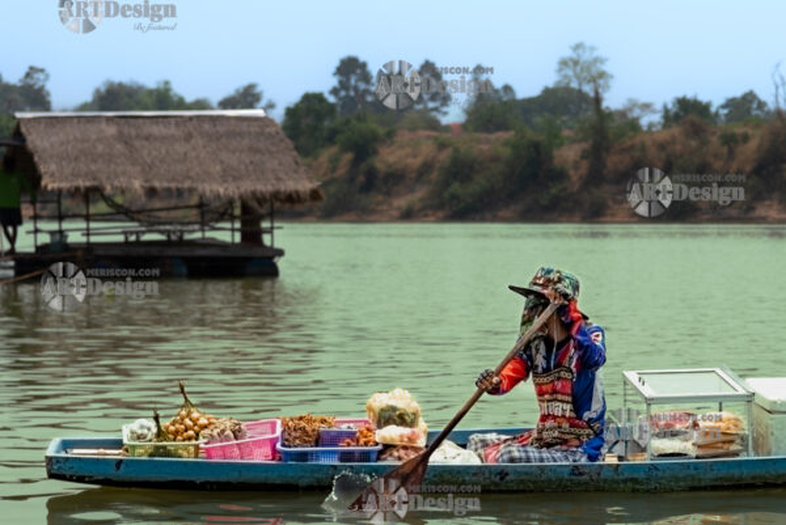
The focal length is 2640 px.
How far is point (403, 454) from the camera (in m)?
15.930
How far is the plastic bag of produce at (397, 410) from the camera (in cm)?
1635.9
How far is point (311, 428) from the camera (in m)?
16.094
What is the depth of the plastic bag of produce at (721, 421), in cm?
1642.2
